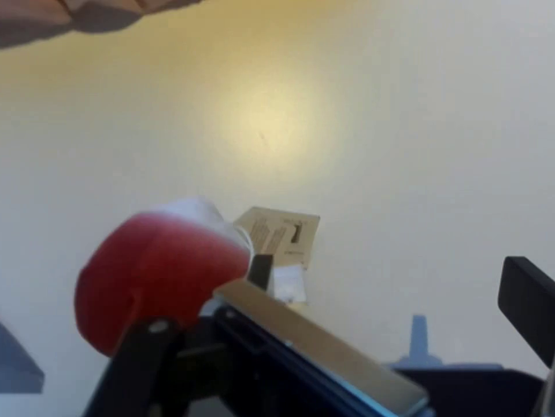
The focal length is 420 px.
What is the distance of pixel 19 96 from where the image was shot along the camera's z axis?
0.248 meters

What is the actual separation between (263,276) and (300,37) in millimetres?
180

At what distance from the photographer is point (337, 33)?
0.851 ft

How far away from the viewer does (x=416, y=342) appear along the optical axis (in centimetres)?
23.9

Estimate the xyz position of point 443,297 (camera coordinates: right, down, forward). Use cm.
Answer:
(9.8, 5.3, 24.3)

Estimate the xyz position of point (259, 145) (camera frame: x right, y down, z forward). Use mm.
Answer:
(-10, -37, 249)

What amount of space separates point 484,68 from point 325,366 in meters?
0.247

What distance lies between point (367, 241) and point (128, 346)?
6.77 inches

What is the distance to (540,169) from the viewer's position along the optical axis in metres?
0.254

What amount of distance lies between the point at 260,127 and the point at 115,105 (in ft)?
0.270

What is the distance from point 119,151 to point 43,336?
0.106m

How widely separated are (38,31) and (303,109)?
154mm

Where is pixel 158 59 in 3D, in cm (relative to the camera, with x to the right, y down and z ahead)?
(-6.9, -8.6, 25.3)

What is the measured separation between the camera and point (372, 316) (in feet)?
0.788

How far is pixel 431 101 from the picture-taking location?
256mm

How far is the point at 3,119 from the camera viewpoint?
24.6cm

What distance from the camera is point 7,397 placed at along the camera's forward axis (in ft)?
0.759

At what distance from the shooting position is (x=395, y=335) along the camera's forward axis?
0.785 ft
